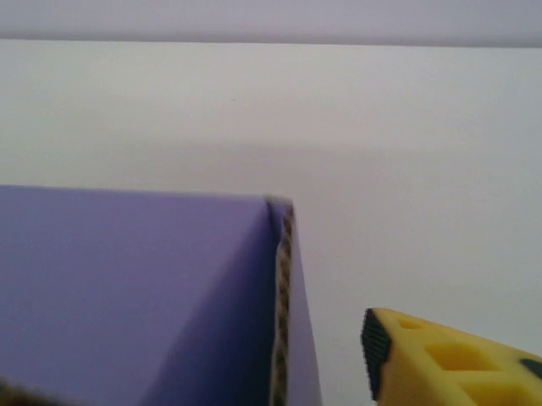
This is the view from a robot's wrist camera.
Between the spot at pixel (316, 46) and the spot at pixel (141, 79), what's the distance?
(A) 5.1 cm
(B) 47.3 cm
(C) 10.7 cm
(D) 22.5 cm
D
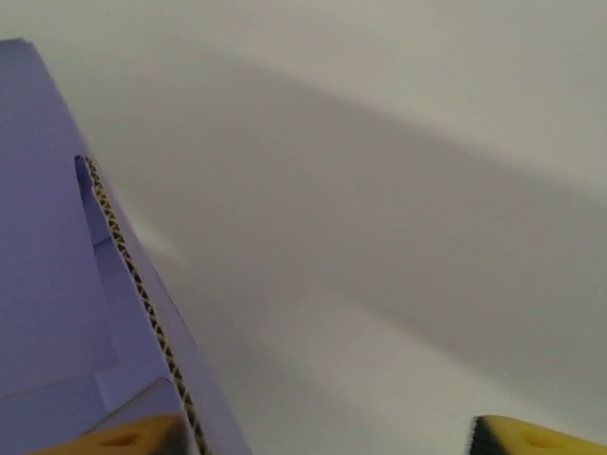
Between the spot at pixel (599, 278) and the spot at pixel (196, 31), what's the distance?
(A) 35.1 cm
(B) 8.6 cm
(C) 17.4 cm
A
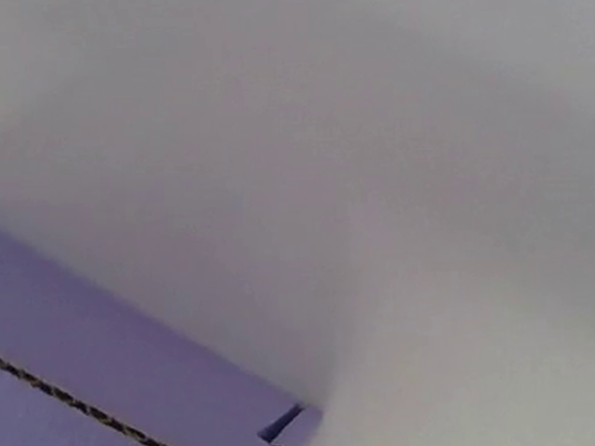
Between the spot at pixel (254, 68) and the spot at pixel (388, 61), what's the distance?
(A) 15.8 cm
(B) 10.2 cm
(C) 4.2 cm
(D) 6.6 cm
C
